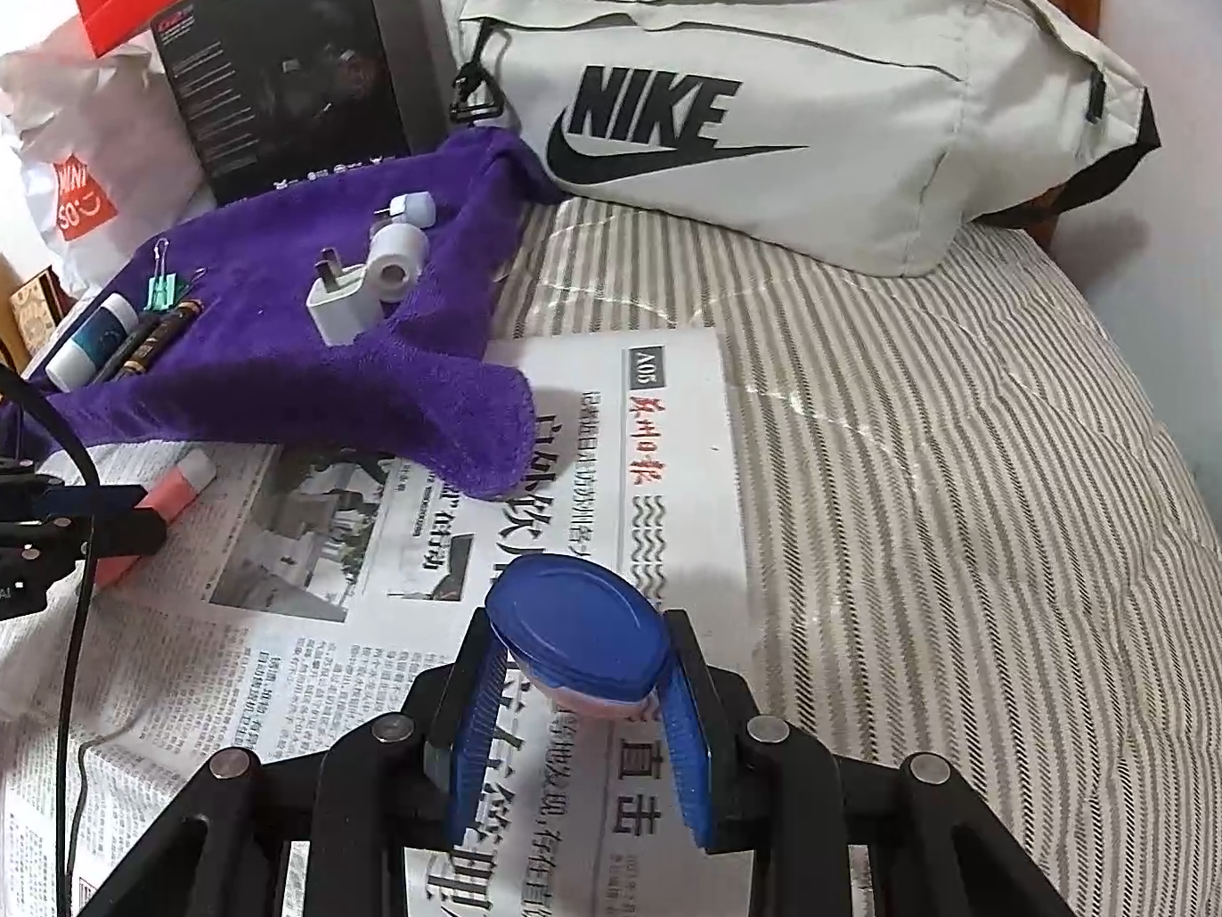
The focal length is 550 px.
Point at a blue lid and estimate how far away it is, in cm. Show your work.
Pixel: (566, 617)
Edge pixels: (542, 681), (614, 574)
Apparent size = sqrt((614 - 542)^2 + (681 - 574)^2) = 129 px
Actual size ≈ 2.5 cm
Distance = focal length * actual size / apparent size = 550 * 2.5 / 129 = 10.7 cm
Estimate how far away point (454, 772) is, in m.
0.070
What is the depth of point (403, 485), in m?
0.178
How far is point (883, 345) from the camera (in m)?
0.201
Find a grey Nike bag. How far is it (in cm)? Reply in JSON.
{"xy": [834, 89], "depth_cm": 16.7}
